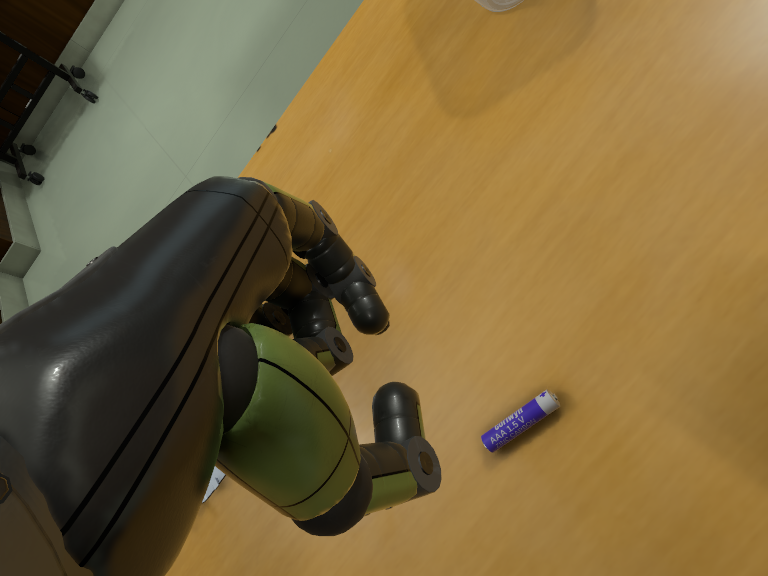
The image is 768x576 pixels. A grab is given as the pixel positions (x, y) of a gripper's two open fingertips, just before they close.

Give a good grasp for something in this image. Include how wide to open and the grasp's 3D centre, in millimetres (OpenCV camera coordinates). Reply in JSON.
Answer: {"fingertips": [[506, 395], [541, 451]], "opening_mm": 33, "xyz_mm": [72, 69, 263]}

